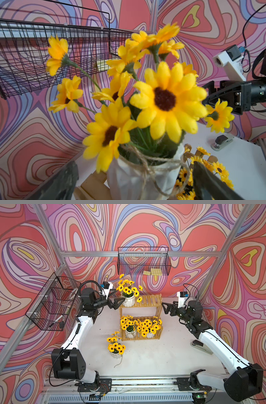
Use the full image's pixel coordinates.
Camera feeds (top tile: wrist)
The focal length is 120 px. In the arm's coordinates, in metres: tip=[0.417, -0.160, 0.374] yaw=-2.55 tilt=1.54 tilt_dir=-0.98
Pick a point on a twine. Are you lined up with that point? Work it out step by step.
Twine: at (145, 167)
Going straight down, the gripper lands at: (133, 169)
Error right in the image ≈ 0.010 m
Error up in the image ≈ -0.001 m
Image right, in the arm's axes = (cos(yaw), sin(yaw)) = (cos(-2.55), sin(-2.55)) = (-0.830, -0.558)
Image up, in the arm's axes = (-sin(yaw), cos(yaw)) = (0.558, -0.830)
Move = error right × image right + error up × image up = 0.010 × (-0.830, -0.558) + (-0.001) × (0.558, -0.830) = (-0.009, -0.005) m
New position = tip + move = (0.417, -0.160) + (-0.009, -0.005) = (0.408, -0.165) m
Distance to move = √((-0.009)² + (-0.005)²) = 0.010 m
Lined up (within 0.02 m)? 0.010 < 0.02, so yes
